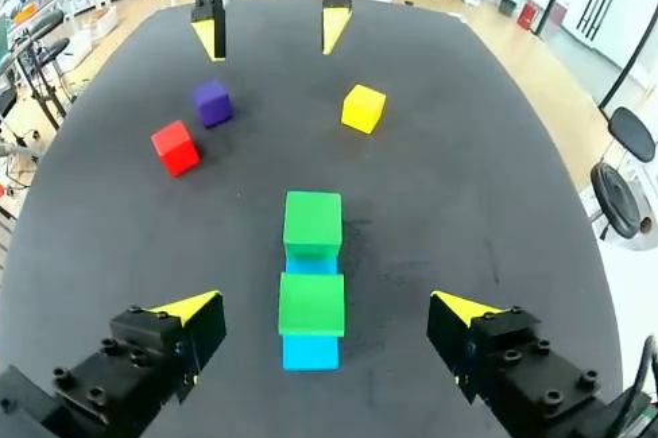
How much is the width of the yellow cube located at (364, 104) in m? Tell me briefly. 0.034 meters, roughly.
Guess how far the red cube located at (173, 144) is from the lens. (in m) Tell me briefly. The depth is 0.201 meters.
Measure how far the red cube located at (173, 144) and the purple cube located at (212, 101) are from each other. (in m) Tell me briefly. That's roughly 0.058 meters.
